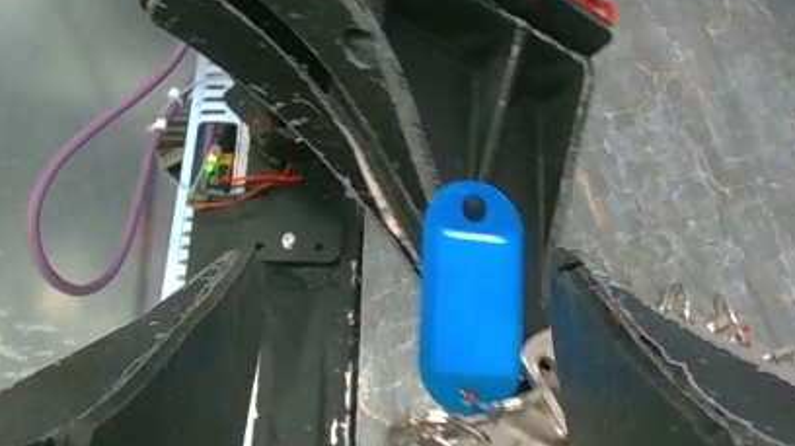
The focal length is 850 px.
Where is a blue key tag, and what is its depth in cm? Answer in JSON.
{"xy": [470, 320], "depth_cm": 17.6}
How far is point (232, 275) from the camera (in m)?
0.129
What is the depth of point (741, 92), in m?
0.641
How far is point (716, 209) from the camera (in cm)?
59.6
